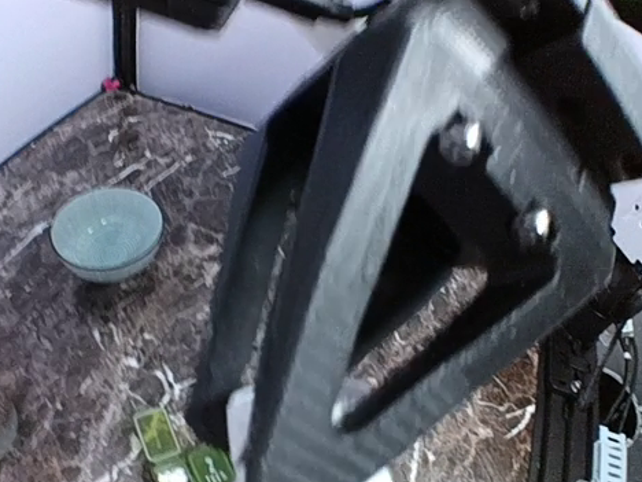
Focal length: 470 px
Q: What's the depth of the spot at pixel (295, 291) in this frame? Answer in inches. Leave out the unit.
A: 2.7
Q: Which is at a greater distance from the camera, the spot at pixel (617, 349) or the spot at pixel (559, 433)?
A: spot at pixel (617, 349)
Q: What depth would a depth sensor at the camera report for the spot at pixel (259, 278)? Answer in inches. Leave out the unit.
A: 4.2
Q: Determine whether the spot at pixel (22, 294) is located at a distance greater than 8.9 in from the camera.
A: Yes.
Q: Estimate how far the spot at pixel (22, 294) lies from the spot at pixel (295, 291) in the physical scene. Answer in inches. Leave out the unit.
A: 17.6
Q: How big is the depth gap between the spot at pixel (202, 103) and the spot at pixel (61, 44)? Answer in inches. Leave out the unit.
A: 6.8
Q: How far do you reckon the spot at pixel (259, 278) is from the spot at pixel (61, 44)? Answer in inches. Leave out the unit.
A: 26.3
